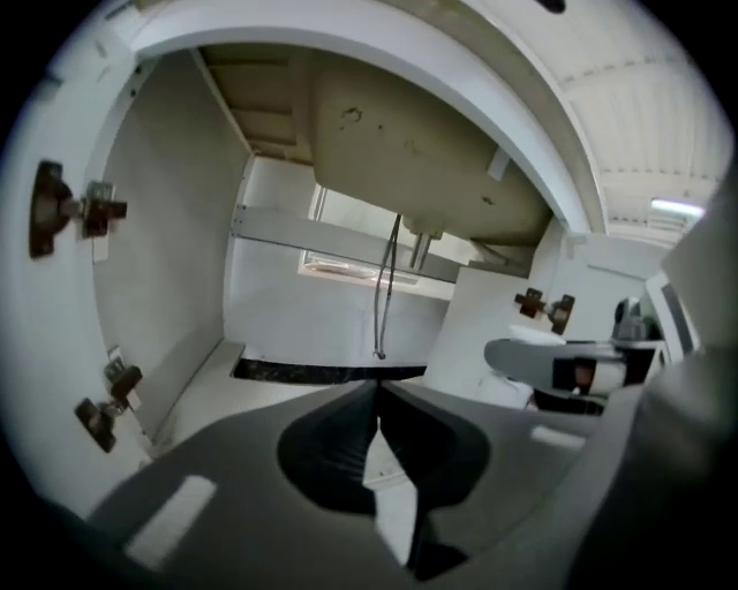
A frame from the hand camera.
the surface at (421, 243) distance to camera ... 36.4 cm
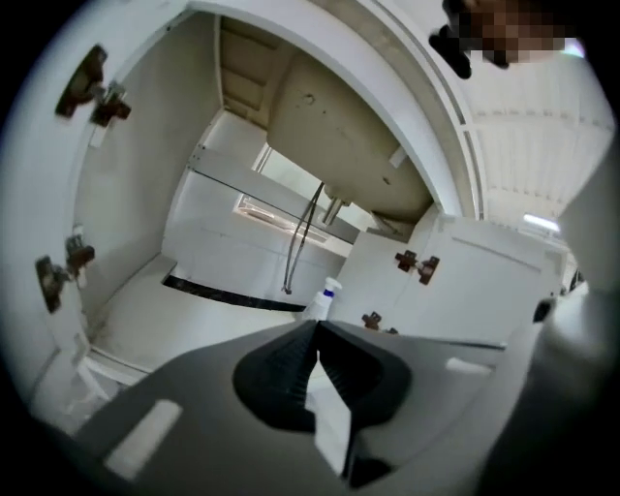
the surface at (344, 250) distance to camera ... 78.3 cm
